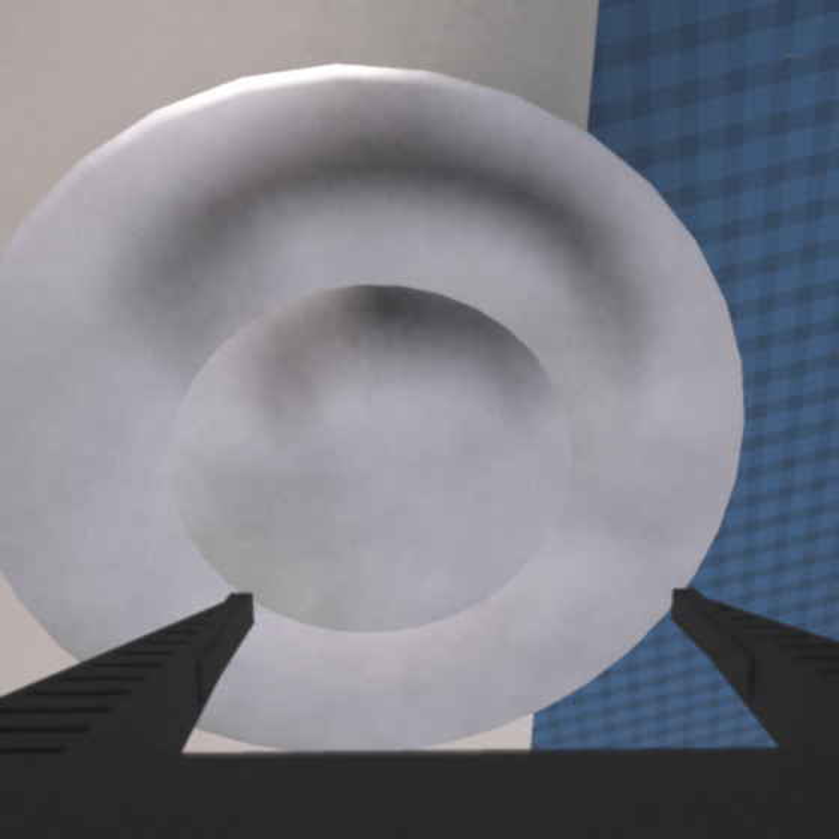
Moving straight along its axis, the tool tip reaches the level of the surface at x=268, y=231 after 2 cm.
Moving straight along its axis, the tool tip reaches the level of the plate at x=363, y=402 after 4 cm.
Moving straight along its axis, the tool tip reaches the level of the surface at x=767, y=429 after 7 cm.
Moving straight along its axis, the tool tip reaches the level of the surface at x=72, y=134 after 2 cm.
